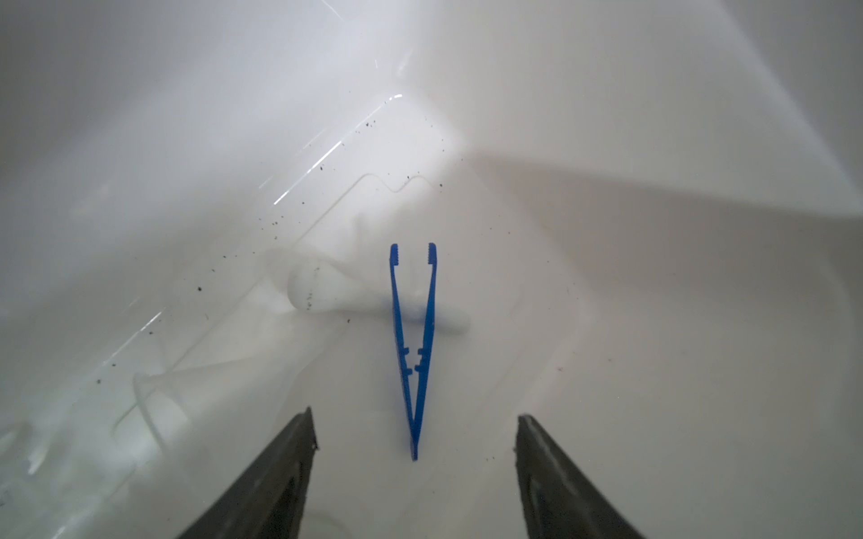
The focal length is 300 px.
Exercise: find the lateral displacement from the fingertips to the white pestle located at (327, 291).
A. right by 4.6 centimetres
B. left by 4.6 centimetres
B
